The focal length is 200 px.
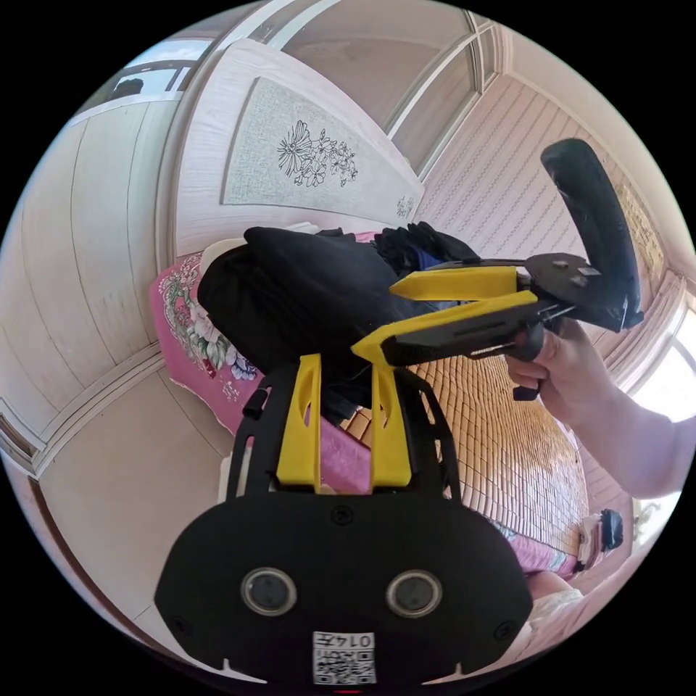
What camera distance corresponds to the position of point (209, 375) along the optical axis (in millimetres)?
313

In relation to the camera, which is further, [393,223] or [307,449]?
[393,223]

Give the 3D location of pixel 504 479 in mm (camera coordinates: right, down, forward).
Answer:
(361, 289, 342)

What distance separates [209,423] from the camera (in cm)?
60.8

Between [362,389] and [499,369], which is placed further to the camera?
[499,369]

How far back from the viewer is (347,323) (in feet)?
0.562

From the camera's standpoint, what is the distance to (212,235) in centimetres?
37.6

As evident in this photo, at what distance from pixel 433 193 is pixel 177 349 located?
6.961 ft

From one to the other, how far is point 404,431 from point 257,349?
0.619ft

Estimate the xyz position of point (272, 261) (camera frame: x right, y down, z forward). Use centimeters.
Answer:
(-7.7, -9.4, 18.3)

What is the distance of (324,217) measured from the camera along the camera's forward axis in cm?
67.9

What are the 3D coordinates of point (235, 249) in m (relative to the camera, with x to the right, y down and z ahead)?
(-0.139, -0.129, 0.208)

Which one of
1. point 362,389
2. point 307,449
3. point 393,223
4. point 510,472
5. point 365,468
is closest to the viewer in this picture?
point 307,449

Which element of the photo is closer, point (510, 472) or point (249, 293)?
point (249, 293)

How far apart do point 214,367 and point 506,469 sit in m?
0.660

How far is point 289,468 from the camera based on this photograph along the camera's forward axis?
0.204 ft

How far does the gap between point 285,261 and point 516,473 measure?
67.1 cm

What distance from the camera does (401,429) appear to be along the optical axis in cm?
7.7

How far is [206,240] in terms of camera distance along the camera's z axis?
1.223 feet

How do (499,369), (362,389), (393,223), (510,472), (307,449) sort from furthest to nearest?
1. (393,223)
2. (499,369)
3. (510,472)
4. (362,389)
5. (307,449)

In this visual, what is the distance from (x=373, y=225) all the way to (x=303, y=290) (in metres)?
1.152

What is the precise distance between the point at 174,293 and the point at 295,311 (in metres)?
0.333

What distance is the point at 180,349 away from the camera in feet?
1.219
